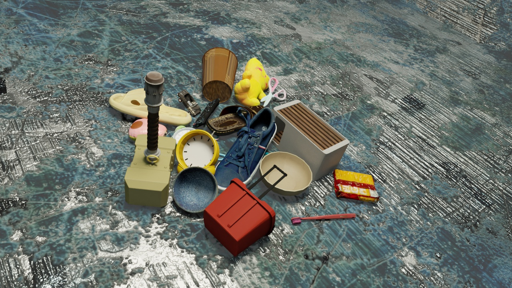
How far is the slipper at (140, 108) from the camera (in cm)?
112.4
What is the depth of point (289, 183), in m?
1.017
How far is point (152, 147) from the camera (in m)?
0.812
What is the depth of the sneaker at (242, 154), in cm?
102.8
